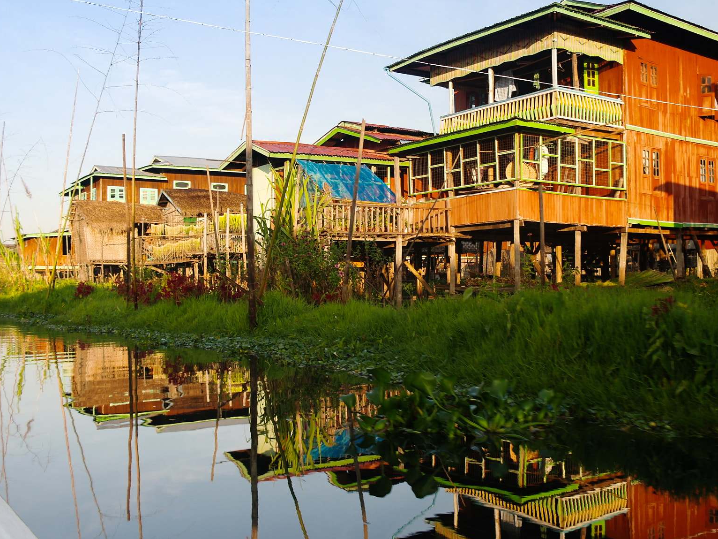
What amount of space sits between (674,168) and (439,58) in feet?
30.8

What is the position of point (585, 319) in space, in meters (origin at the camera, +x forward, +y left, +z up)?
(7.60, -2.53, -0.56)

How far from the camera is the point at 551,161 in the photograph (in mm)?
21259

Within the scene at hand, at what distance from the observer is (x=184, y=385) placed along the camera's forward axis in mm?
9399

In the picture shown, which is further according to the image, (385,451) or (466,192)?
(466,192)

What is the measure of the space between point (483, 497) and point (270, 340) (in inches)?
342

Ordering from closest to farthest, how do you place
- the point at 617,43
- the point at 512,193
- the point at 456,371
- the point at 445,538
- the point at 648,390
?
1. the point at 445,538
2. the point at 648,390
3. the point at 456,371
4. the point at 512,193
5. the point at 617,43

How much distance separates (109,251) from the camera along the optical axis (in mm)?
43489

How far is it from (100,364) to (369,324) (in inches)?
181

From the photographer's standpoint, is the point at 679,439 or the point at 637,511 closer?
the point at 637,511

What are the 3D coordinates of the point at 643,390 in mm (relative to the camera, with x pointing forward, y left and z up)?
(6445, -2702, -1145)

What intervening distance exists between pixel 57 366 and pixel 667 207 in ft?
67.2

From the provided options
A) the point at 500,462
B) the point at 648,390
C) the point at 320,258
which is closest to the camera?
the point at 500,462

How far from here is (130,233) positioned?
689 inches

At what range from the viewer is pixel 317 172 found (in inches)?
963

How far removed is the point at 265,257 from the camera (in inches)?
676

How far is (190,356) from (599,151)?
16.2 m

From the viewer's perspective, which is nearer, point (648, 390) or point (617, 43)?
point (648, 390)

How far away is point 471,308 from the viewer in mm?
9977

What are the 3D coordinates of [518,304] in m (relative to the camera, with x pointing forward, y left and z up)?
(8.62, -2.01, -0.44)

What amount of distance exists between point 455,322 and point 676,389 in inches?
145

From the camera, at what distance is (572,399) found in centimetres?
687

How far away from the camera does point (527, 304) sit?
869 centimetres
